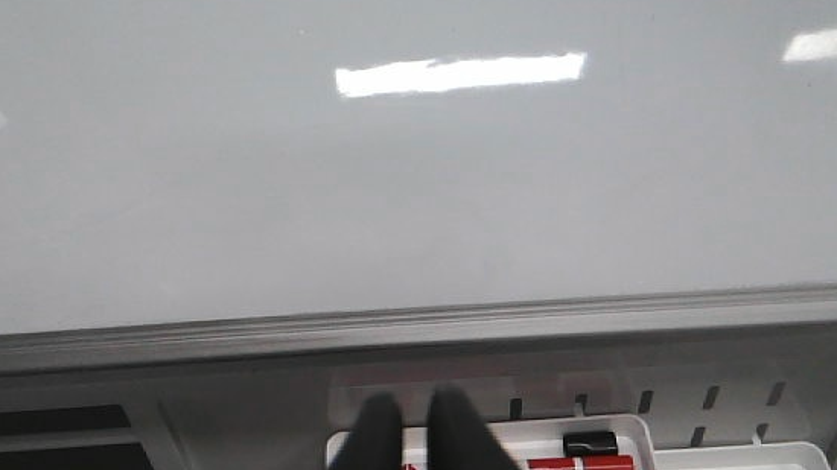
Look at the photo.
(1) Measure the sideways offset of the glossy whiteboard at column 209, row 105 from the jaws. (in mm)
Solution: left by 91 mm
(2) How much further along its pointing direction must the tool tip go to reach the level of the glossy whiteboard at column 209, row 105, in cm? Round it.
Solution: 24 cm
